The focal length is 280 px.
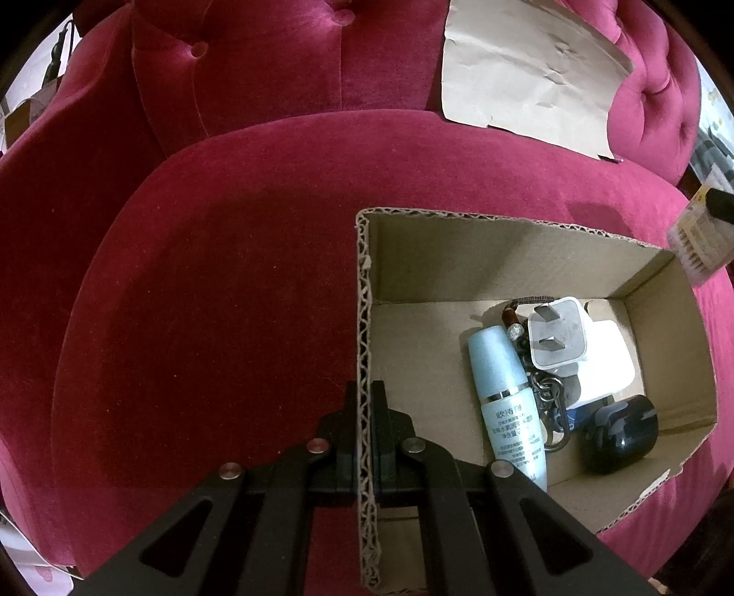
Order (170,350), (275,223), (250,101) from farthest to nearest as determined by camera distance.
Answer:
(250,101) > (275,223) > (170,350)

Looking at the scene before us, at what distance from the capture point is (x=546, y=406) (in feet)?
0.366

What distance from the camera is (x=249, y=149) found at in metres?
0.239

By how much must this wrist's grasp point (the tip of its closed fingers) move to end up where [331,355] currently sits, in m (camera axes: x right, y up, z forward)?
(-0.016, 0.015, 0.011)

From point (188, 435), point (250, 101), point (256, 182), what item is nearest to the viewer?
point (188, 435)

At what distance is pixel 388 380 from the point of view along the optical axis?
134 mm

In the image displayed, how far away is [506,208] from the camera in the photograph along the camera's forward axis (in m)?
0.189

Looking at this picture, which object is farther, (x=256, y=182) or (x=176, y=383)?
(x=256, y=182)

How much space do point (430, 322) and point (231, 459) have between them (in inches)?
4.96

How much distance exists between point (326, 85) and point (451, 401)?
0.360m

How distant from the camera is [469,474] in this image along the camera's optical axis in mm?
69

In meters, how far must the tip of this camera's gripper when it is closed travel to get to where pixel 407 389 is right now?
0.022

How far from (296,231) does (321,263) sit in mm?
34

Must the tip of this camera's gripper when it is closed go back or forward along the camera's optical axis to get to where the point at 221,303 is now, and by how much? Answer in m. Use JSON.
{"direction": "forward", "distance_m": 0.026}

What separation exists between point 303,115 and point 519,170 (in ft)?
0.877

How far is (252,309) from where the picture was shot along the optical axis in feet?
0.507

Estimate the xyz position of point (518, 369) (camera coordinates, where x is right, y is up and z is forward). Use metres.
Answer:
(0.072, -0.024, 0.114)

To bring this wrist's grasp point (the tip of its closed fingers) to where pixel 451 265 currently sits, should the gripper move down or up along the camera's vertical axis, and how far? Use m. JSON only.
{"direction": "up", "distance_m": 0.057}

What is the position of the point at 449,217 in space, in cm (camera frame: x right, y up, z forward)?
(3.1, 3.5, 9.3)

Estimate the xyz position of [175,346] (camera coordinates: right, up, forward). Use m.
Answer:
(-0.116, -0.019, 0.145)

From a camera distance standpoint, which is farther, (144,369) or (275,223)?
(275,223)

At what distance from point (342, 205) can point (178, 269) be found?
12.9 cm

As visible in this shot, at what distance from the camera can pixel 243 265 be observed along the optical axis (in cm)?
16.9

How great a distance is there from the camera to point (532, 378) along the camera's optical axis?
0.113 m

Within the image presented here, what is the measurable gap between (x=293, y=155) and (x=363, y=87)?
0.154 meters

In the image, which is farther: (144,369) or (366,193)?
(366,193)

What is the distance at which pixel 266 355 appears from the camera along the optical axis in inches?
5.60
